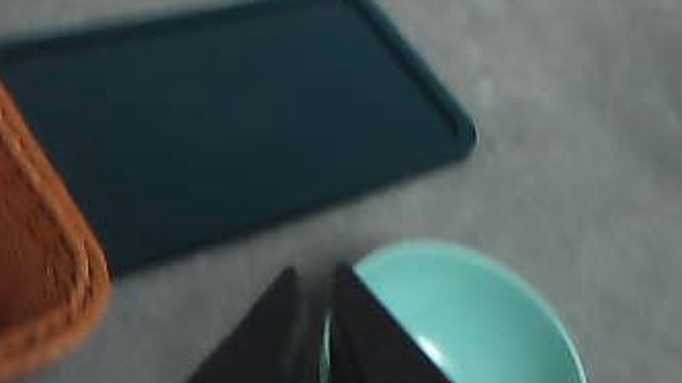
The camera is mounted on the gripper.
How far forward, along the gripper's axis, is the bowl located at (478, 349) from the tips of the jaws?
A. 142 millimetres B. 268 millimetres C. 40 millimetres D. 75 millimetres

B

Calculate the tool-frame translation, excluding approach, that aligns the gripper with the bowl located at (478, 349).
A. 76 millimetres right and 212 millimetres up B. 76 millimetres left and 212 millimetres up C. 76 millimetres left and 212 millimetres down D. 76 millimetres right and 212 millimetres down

D

